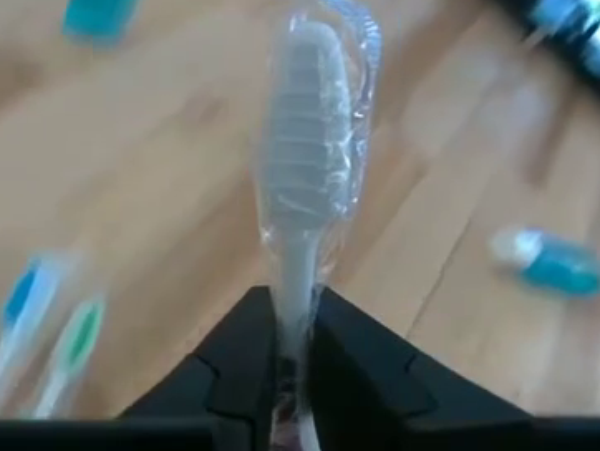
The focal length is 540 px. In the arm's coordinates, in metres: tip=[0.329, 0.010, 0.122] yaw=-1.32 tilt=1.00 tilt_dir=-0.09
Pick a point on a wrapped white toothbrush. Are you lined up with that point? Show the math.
Wrapped white toothbrush: pixel (300, 151)
Where the gripper would land, going straight down: (113, 416)
Offset right in the image: about -0.017 m (as if seen from straight overhead; perspective puts the point's pixel right of the landing spot)
Offset up in the image: about 0.011 m
Image right, in the arm's axes = (cos(yaw), sin(yaw)) = (cos(-1.32), sin(-1.32)) = (0.248, -0.969)
Image up, in the arm's axes = (-sin(yaw), cos(yaw)) = (0.969, 0.248)
Move = offset right * image right + offset up * image up = -0.017 * (0.248, -0.969) + 0.011 * (0.969, 0.248) = (0.006, 0.019) m
Goal = tip + move = (0.329, 0.010) + (0.006, 0.019) = (0.335, 0.029) m
Length of the move = sqrt(0.006^2 + 0.019^2) = 0.01992 m
Lined up (within 0.02 m)? 0.01992 < 0.02, so yes
